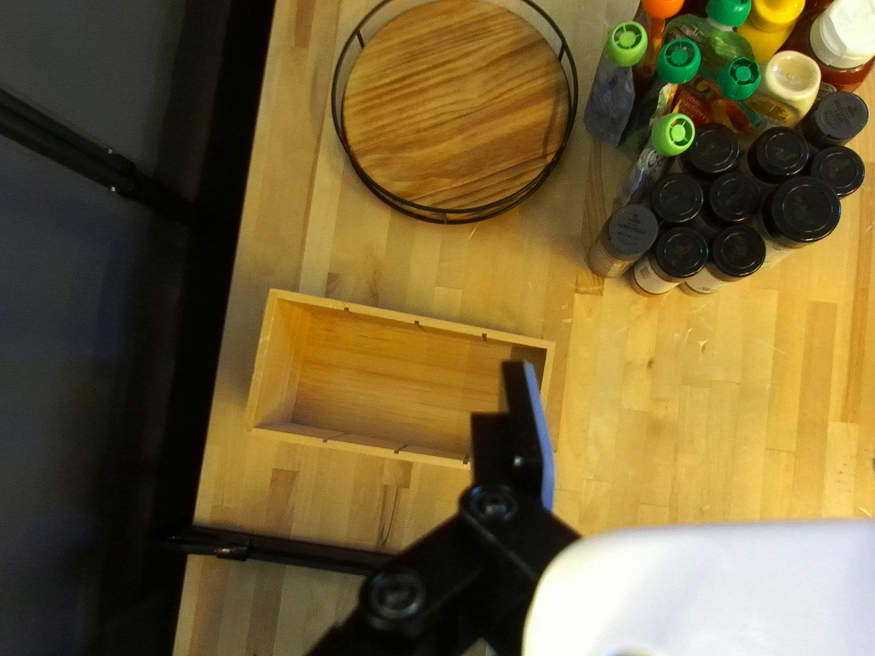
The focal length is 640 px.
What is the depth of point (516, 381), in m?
0.134
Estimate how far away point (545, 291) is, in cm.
64.3
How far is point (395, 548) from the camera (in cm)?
62.9
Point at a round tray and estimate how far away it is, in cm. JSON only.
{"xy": [453, 92], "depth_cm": 64.2}
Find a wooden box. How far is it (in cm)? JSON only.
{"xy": [376, 376], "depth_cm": 63.9}
